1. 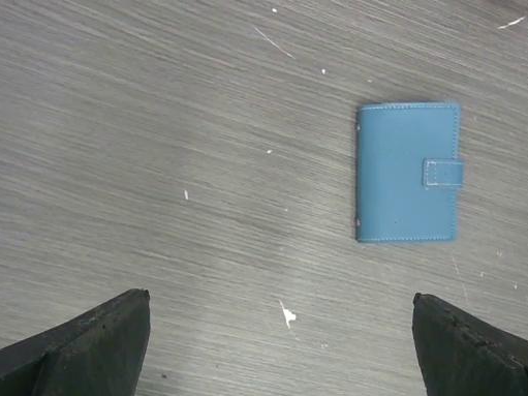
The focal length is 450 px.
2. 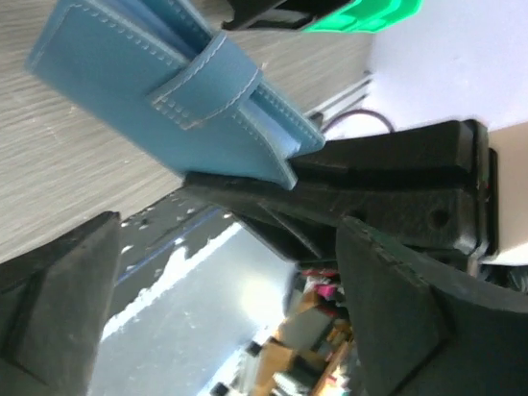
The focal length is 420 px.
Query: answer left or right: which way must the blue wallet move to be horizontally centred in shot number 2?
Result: right
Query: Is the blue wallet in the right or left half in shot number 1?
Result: right
